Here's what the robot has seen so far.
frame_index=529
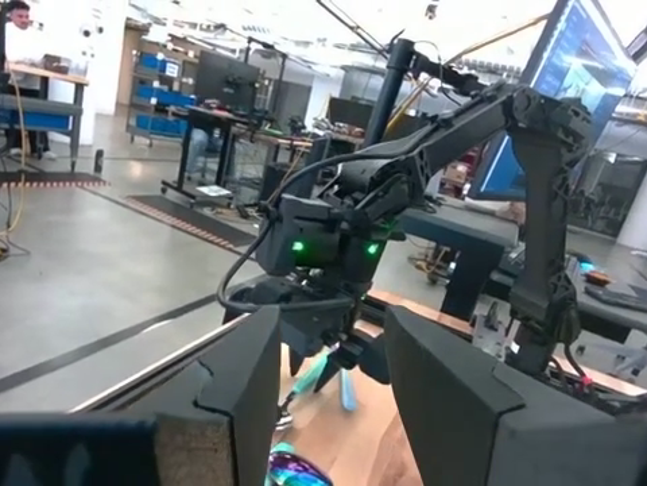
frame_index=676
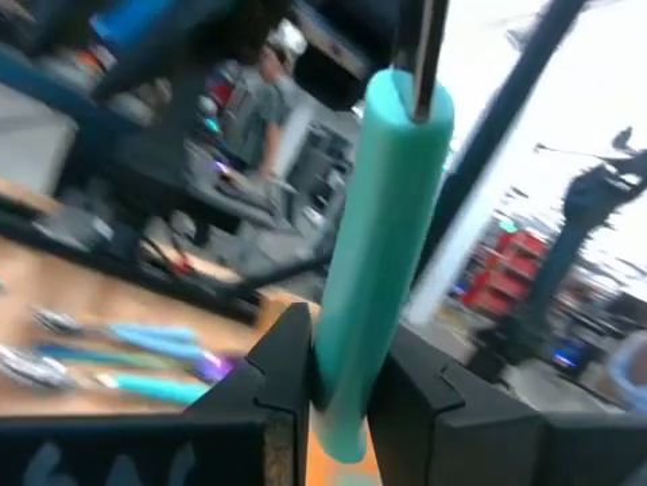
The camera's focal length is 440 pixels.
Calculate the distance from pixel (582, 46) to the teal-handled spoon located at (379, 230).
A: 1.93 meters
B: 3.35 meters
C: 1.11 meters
B
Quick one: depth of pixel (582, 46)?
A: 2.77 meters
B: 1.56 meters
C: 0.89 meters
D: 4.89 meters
A
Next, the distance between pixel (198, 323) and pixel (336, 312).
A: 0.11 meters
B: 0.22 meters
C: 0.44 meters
C
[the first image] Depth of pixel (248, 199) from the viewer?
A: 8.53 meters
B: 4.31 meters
B
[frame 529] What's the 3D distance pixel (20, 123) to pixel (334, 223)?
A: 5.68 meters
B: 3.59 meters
B
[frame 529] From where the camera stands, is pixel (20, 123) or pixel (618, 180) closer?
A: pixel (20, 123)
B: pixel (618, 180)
A
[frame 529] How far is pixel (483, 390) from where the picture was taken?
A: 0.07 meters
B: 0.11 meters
A
